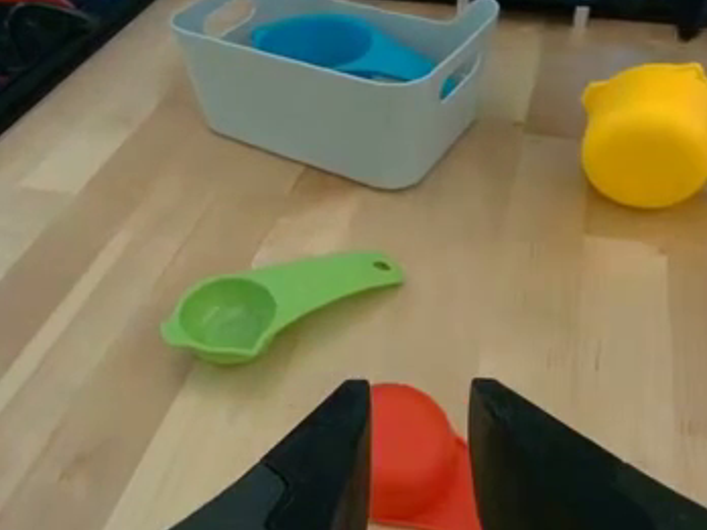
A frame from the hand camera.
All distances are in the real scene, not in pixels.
A straight line from the spot at (7, 45) to the spot at (584, 271) would be 228.7 centimetres long.
The distance from the camera to the spot at (7, 45) comes out to 214.8 centimetres.
The estimated depth of the spot at (584, 271) from the camera is 37.6 centimetres.
Comparing how far the spot at (324, 520) and the spot at (569, 88) are from the camera, the farther is the spot at (569, 88).
Looking through the camera, the spot at (411, 116) is about 39.0 centimetres away.
The range from the camera to the spot at (372, 212) is 42.0 centimetres.
The spot at (84, 96) sits 53.6 centimetres from the camera.
